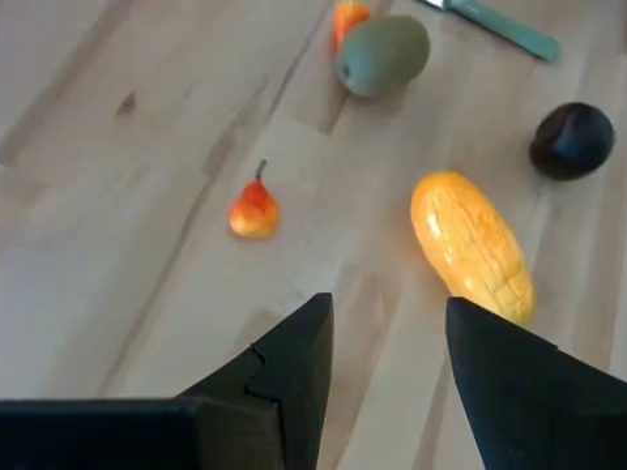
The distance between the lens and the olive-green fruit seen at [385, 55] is 27.5 cm.
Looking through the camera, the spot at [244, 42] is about 31.1 cm away.
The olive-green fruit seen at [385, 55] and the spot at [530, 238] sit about 17.0 cm from each other.
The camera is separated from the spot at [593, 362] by 28.8 cm.
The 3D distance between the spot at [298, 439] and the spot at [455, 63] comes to 33.8 cm.
